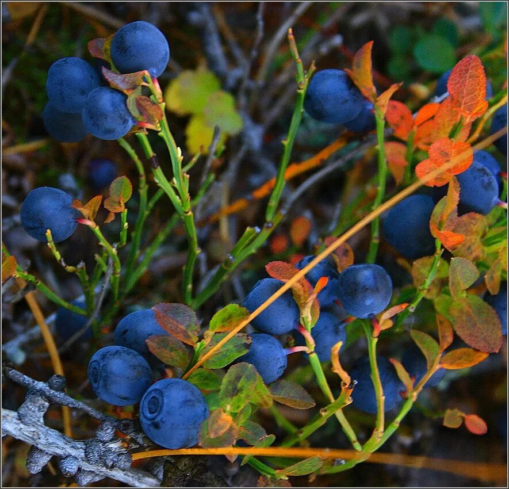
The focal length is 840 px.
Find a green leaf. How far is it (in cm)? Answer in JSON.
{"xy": [191, 91], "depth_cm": 15.9}
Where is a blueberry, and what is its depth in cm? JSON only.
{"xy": [173, 413], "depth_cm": 10.0}
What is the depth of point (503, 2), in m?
0.16
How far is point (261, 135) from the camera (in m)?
0.17
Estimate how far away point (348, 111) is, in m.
0.13
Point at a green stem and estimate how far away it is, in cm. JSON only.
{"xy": [380, 188], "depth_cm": 12.4}
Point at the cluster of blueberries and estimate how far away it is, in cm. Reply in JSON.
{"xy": [94, 98], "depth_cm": 10.9}
